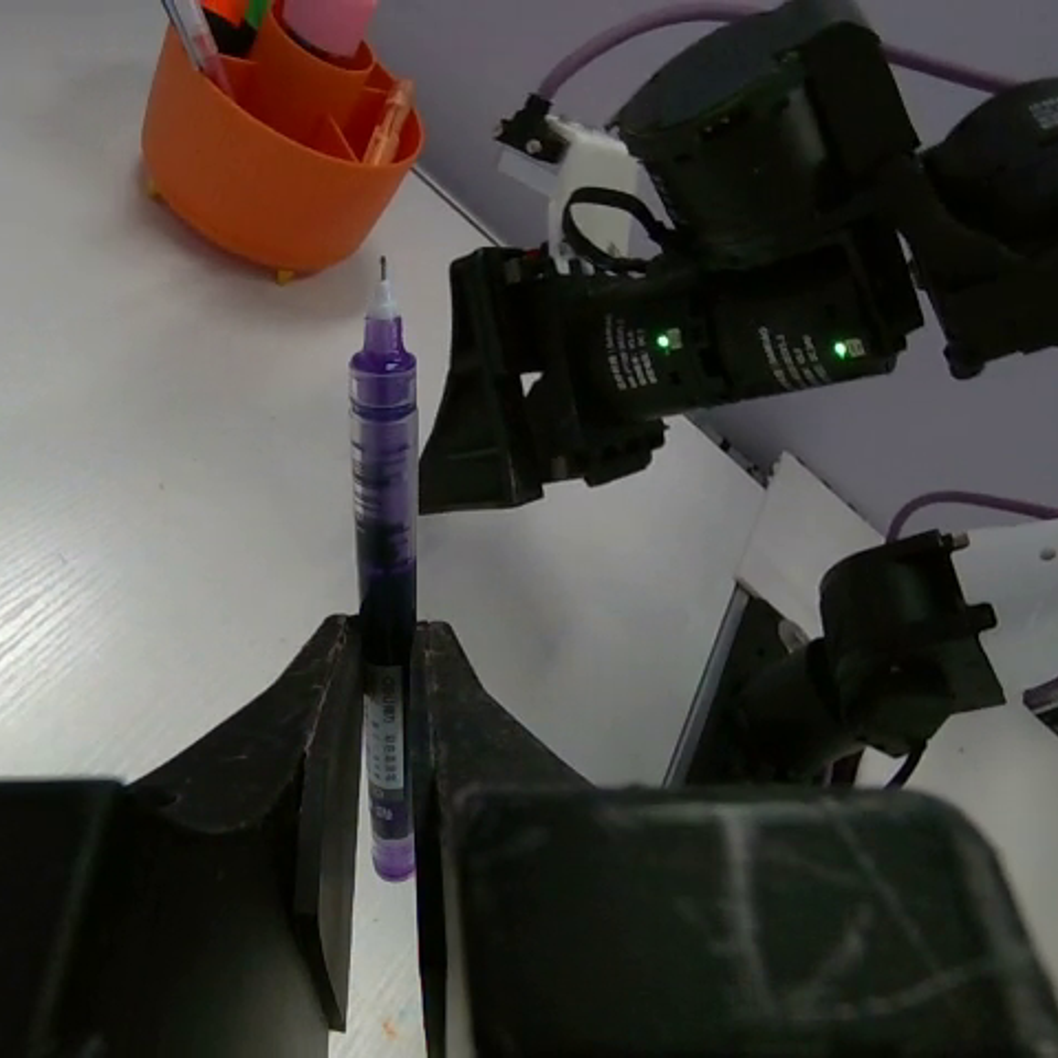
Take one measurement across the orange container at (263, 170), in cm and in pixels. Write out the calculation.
Real span ≈ 13.9 cm
Edge pixels: (149, 98), (397, 186)
Span in the image = √((397 − 149)² + (186 − 98)²) = 263 px
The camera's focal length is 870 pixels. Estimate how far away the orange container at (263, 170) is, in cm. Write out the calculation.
Depth = focal length × real span / span in the image = 870 × 13.9 / 263 = 46.0 cm
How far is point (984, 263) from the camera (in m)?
0.244
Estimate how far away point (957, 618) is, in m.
0.381
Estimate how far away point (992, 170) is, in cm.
25.0
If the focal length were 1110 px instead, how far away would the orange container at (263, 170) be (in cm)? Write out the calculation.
Depth = focal length × real span / span in the image = 1110 × 13.9 / 263 = 58.7 cm
